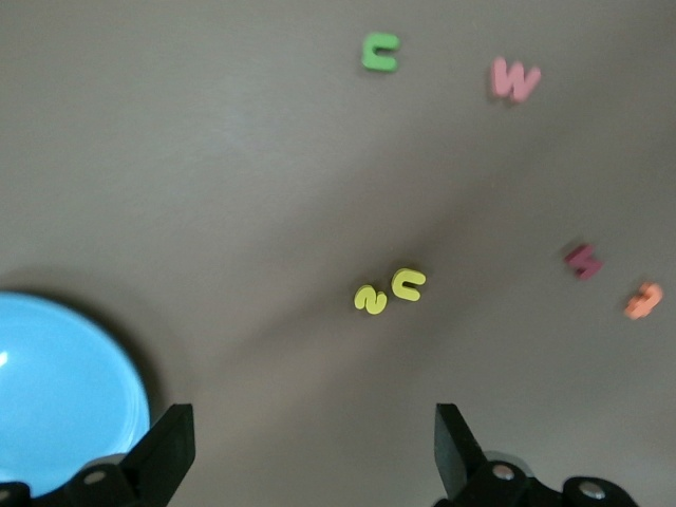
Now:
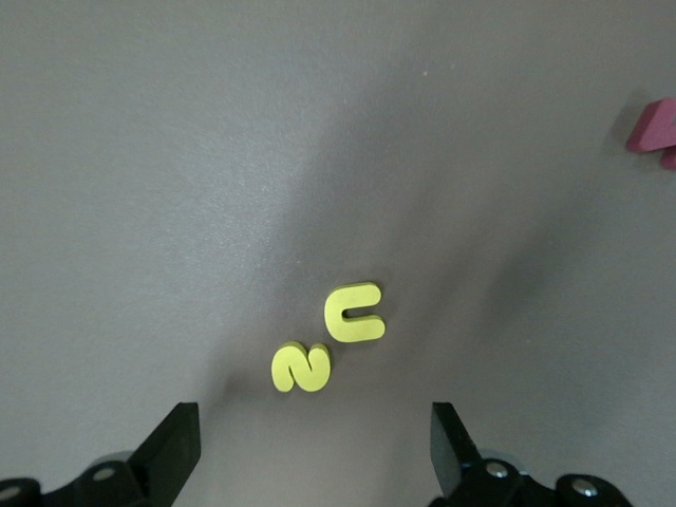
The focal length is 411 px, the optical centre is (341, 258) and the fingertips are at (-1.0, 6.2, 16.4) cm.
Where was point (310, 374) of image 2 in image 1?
[374, 305]
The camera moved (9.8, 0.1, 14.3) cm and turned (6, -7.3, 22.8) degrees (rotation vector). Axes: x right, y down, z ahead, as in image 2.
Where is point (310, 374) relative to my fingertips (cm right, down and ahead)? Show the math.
In image 1: (374, 305)
Lens distortion: small
Without the rotation = (374, 305) rotated by (-6, 7.3, -22.8) degrees = (452, 322)
Shift in x = 452 − 310 = 142 px
Pixels from centre = 452 − 341 = 111 px
Depth = (focal length × move right − pixels from centre × move ahead) ÷ shift = (411 × 9.8 − 111 × 14.3) ÷ 142 = (4027.8 − 1587.3) ÷ 142 = 2440.5 ÷ 142 = 17.2 cm
Right of the camera = (x − centre x) × depth ÷ focal length = (310 − 341) × 17.2 ÷ 411 = -1.3 cm
Down from the camera = (y − centre y) × depth ÷ focal length = (374 − 258) × 17.2 ÷ 411 = 4.9 cm
From the fingertips = (right, down, depth) − fingertips = (-1.3, 4.9, 17.2) − (-1.0, 6.2, 16.4) = (-0.3, -1.3, 0.8) cm
Is that point where the fingertips would close? maybe
